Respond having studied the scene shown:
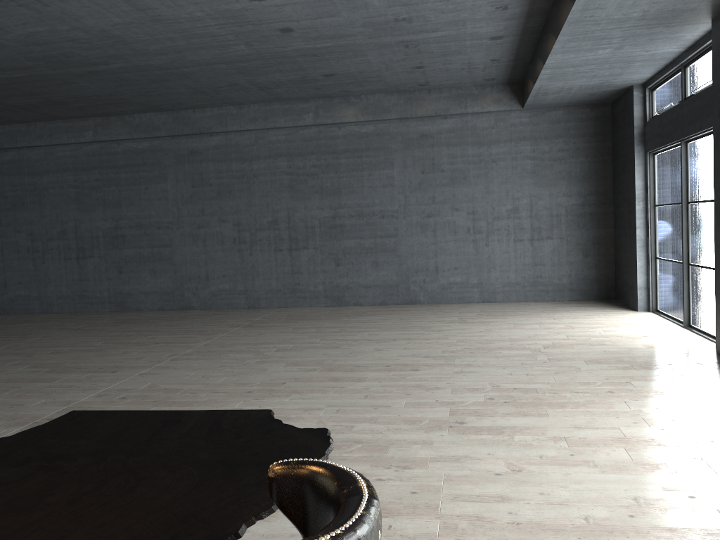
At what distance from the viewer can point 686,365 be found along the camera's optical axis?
6761 mm

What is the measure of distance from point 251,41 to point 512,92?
5.63 meters

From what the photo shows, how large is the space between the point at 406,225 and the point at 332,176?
1.86 meters

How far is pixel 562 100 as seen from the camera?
451 inches

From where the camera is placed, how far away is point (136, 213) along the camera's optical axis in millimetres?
13854

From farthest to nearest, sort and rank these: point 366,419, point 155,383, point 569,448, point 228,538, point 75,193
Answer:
point 75,193
point 155,383
point 366,419
point 569,448
point 228,538

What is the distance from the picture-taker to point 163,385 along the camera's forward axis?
6933 mm

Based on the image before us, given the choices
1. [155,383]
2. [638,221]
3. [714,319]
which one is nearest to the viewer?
[155,383]

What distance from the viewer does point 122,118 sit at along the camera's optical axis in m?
13.6

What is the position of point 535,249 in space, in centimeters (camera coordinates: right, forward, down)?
(350, 1245, -27)

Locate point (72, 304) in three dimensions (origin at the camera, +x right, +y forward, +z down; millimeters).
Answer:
(-6572, 14266, 925)

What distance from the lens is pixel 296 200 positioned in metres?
13.2

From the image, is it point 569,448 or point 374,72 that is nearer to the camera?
point 569,448

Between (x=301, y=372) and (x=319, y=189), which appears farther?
(x=319, y=189)

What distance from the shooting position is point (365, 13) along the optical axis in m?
7.85

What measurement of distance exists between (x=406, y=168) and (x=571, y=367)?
6.79m

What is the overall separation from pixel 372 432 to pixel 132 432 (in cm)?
293

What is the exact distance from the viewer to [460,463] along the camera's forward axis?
431cm

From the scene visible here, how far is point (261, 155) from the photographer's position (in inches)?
523

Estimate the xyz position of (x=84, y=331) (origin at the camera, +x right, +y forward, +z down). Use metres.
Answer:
(-5.00, 11.32, 1.23)

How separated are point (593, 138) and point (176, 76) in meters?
7.85

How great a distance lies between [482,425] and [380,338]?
4.20m
